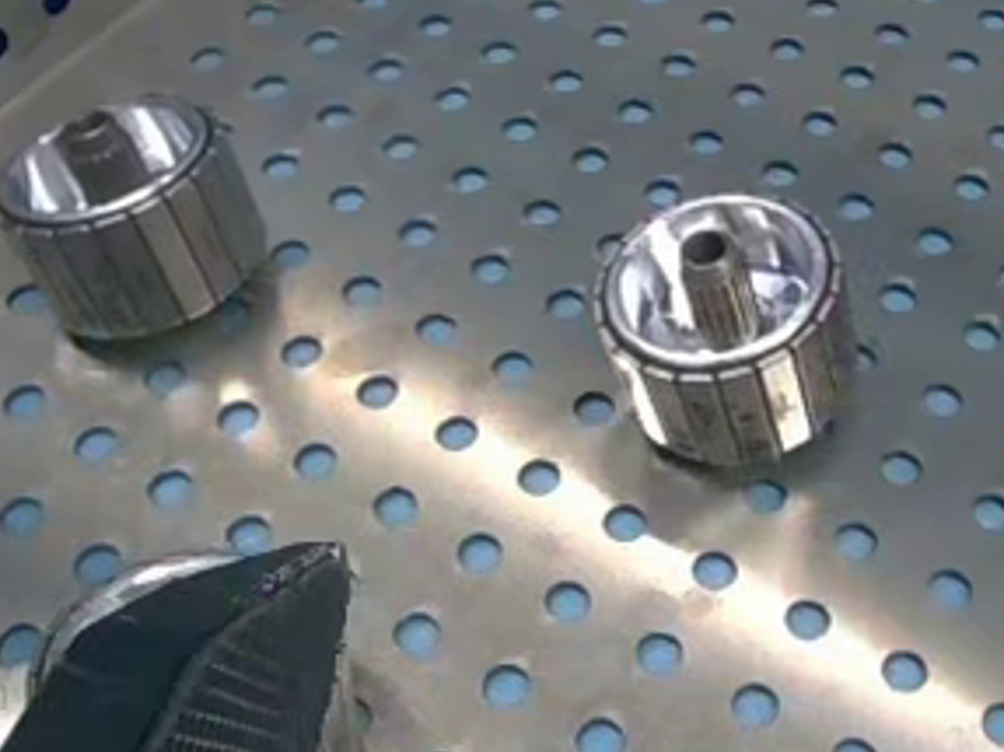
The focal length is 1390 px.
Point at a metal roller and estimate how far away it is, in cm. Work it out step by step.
Location: (131, 218)
Edges: (33, 270), (240, 166)
Size in the image = √((240 - 33)² + (270 - 166)²) = 232 px
Real size ≈ 3.7 cm
Distance = focal length · real size / size in the image = 1390 · 3.7 / 232 = 22.2 cm
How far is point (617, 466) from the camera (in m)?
0.228
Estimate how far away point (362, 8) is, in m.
0.294
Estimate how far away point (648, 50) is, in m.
0.288
